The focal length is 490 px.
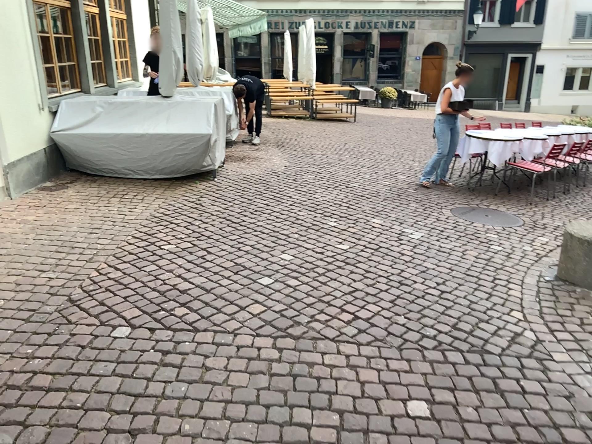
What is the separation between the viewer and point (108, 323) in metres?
2.71

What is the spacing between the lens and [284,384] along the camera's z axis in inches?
89.2

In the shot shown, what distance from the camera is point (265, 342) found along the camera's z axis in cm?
261

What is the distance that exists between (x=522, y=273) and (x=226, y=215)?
263 cm

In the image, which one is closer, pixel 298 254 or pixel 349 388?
pixel 349 388

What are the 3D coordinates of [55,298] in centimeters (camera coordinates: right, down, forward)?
(-143, 46, 299)

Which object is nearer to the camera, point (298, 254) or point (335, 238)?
point (298, 254)

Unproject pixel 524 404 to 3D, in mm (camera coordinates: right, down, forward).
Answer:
(1051, 820, 2217)

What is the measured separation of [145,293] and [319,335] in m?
1.14

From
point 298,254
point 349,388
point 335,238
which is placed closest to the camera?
point 349,388

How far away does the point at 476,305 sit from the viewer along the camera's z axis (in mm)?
3232

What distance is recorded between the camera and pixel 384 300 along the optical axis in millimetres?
3176

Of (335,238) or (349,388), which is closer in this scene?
(349,388)

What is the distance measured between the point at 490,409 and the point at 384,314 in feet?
2.97

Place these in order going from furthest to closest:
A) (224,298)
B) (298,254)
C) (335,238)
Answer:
(335,238) > (298,254) > (224,298)

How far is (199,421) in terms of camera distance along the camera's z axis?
6.48 ft

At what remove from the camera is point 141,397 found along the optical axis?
6.91 ft

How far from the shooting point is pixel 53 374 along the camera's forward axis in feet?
7.41

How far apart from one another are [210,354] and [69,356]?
0.68m

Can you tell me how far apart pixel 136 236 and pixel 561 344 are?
3.14 meters

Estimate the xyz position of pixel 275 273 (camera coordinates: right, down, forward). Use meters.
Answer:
(-0.11, 0.36, 3.49)

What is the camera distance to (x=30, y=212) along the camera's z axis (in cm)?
459

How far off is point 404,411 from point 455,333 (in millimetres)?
878
